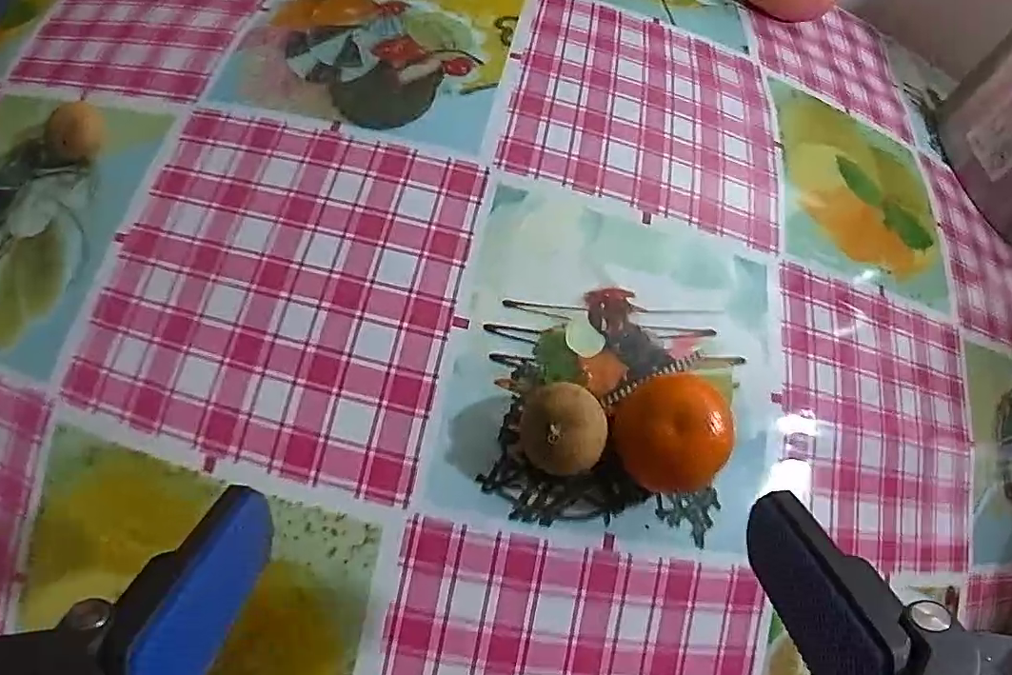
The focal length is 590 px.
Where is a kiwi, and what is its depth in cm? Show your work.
Location: (562, 429)
Opposite edges: (563, 382), (563, 476)
Apparent span = 476 - 382 = 94 px
Actual span ≈ 2.7 cm
Depth = focal length · actual span / apparent span = 590 · 2.7 / 94 = 16.9 cm
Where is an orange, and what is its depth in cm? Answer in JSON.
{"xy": [673, 429], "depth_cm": 15.6}
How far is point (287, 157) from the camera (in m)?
0.198
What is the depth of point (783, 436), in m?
0.193
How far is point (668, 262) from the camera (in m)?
0.211
